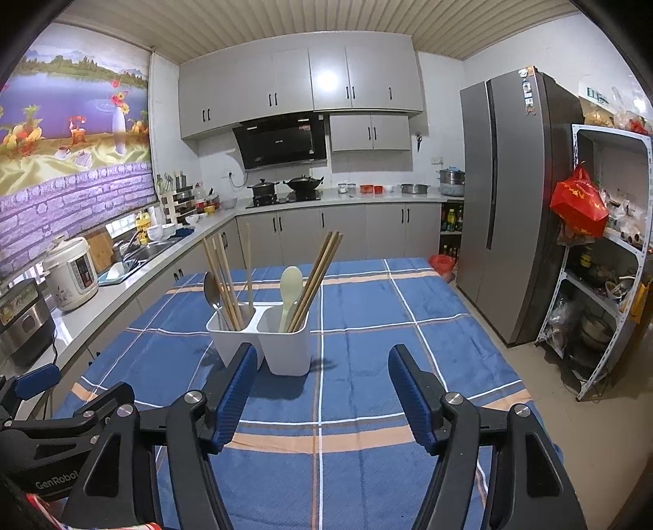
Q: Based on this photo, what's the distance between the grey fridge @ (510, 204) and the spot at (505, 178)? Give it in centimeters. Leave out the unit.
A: 17.3
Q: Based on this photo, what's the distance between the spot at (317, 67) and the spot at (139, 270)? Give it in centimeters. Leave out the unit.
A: 226.1
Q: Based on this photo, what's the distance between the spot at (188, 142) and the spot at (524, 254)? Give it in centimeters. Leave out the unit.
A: 316.3
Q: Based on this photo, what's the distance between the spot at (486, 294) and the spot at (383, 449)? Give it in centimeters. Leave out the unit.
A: 176.7
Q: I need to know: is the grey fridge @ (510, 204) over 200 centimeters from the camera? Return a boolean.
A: false
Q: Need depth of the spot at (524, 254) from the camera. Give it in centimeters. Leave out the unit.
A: 112.1
